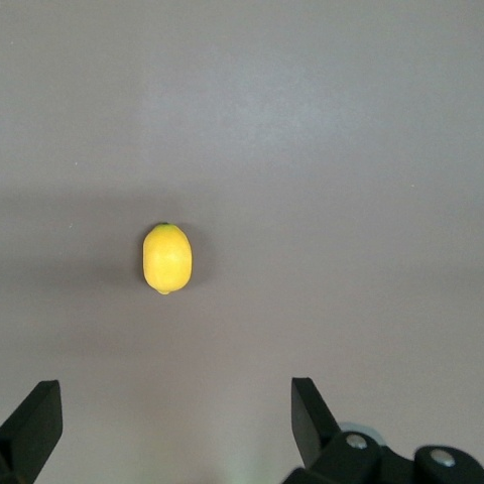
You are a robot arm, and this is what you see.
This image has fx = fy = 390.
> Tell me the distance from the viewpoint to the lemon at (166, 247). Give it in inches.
Around 18.5 in.
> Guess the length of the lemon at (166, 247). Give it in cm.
Around 8.8 cm.
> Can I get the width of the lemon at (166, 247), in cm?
Around 5.8 cm.
